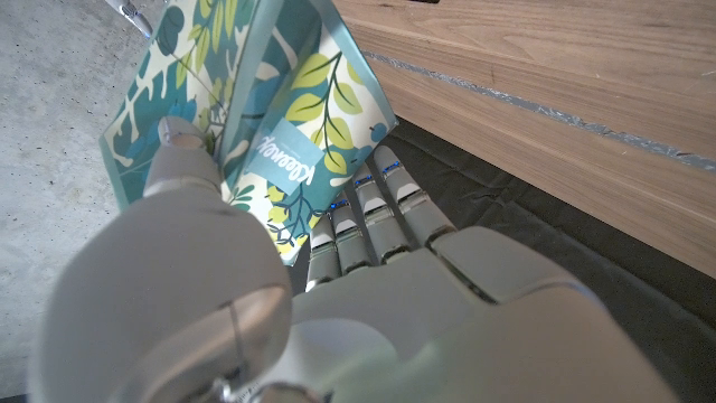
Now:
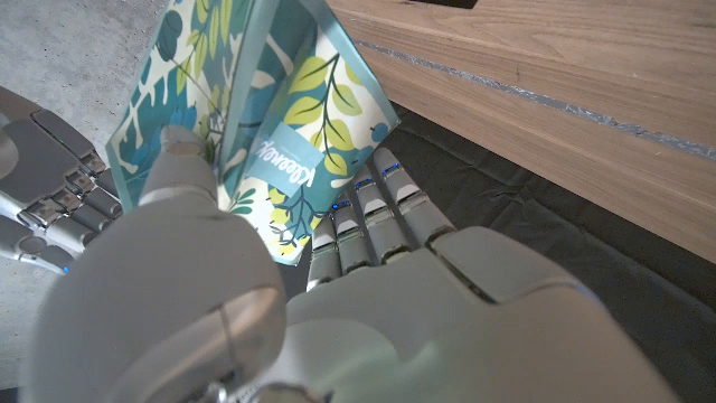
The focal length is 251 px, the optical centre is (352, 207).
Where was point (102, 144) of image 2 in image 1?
[81, 143]
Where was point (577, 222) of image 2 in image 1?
[555, 223]
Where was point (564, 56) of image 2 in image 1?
[533, 58]
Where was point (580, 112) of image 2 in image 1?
[551, 113]
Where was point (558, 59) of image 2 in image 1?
[528, 61]
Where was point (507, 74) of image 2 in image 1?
[483, 76]
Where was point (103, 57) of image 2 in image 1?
[80, 55]
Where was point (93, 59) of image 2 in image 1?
[69, 57]
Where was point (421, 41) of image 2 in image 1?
[401, 44]
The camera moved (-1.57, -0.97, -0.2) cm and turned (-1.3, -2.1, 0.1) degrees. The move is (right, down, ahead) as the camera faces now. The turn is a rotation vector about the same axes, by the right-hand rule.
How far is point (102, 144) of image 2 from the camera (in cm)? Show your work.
Match in image 1: (81, 143)
Lens distortion: small
With the camera's turn undone = (81, 143) rotated by (1.3, 2.1, -0.1) degrees = (99, 140)
Shift in y = 140 − 144 = -4 px, too small to triangulate
Depth ≈ 71.9 cm
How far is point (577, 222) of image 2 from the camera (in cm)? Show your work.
Match in image 1: (555, 223)
Lens distortion: small
With the camera's turn undone = (555, 223) rotated by (1.3, 2.1, -0.1) degrees = (570, 217)
Shift in x = 570 − 577 = -7 px, too small to triangulate
Depth ≈ 48.4 cm
